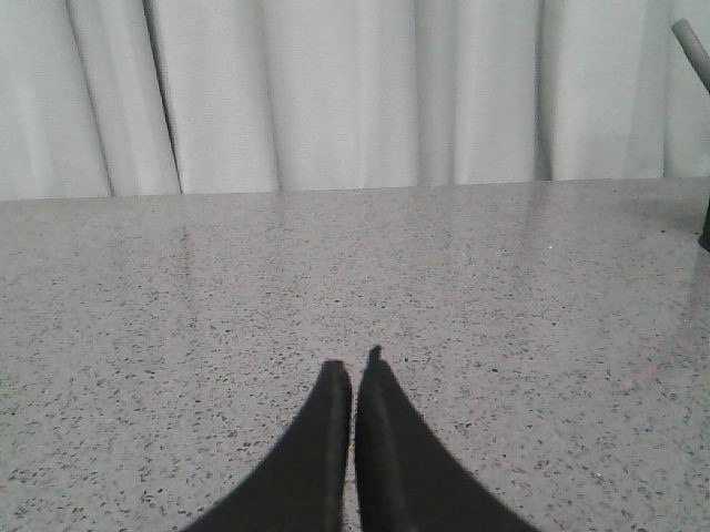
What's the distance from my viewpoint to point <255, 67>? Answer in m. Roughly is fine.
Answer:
0.56 m
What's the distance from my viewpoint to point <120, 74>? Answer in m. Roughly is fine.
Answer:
0.54 m
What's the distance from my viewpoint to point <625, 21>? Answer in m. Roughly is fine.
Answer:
0.56 m
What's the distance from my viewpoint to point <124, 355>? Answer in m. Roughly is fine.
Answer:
0.30 m
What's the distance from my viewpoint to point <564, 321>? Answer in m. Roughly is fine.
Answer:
0.33 m
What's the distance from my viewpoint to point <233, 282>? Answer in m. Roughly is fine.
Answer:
0.39 m
